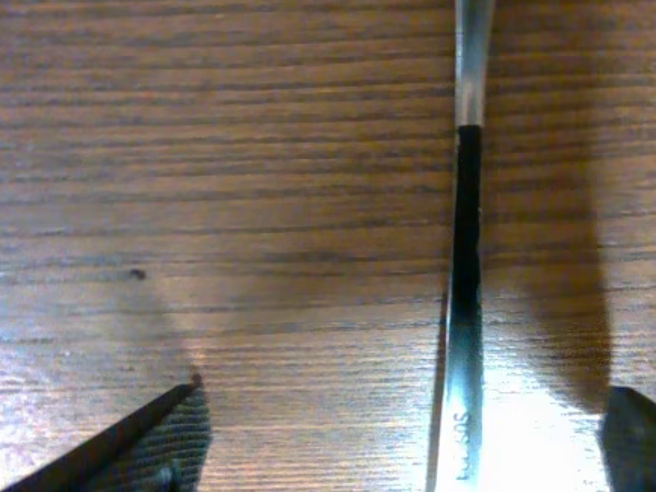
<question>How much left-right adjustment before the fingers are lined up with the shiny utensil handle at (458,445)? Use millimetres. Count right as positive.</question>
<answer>13</answer>
